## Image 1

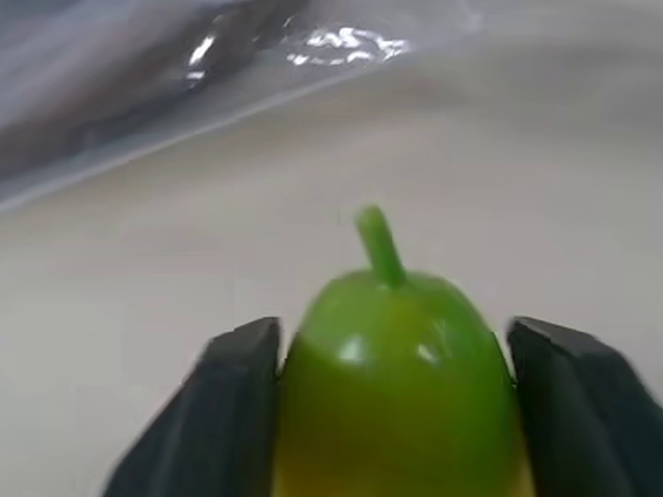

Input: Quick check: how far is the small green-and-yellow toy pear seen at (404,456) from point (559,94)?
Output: Around 0.177 meters.
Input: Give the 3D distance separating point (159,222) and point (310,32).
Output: Around 0.108 meters.
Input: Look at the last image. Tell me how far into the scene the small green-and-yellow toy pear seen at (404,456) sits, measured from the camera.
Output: Around 0.081 meters.
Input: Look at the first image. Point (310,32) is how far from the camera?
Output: Around 0.259 meters.
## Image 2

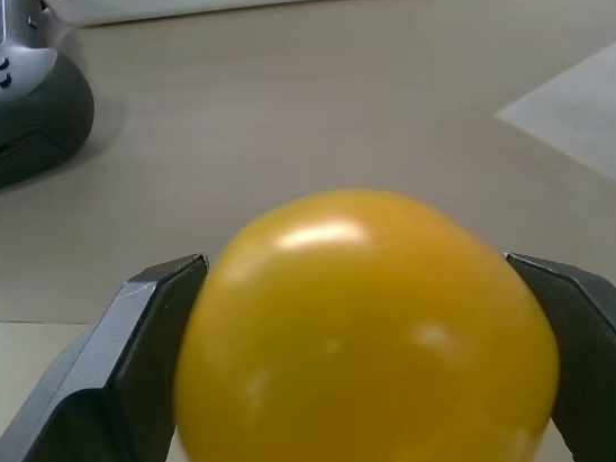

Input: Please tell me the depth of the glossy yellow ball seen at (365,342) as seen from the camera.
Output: Around 0.062 meters.
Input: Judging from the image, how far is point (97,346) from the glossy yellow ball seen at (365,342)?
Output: Around 0.039 meters.
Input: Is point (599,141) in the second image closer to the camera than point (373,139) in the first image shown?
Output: Yep.
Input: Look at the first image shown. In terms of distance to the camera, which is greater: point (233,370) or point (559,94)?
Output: Point (559,94).
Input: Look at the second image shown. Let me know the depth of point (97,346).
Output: Around 0.065 meters.
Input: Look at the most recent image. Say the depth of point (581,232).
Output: Around 0.108 meters.
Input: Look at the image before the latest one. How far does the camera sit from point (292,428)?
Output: Around 0.088 meters.
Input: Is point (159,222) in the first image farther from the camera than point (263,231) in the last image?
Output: Yep.
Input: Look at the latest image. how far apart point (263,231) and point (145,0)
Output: Around 0.186 meters.
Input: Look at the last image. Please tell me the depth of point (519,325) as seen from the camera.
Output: Around 0.067 meters.
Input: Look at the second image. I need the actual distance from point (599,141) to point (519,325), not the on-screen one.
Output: Around 0.085 meters.
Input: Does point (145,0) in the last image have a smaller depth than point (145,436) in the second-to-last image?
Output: Nope.
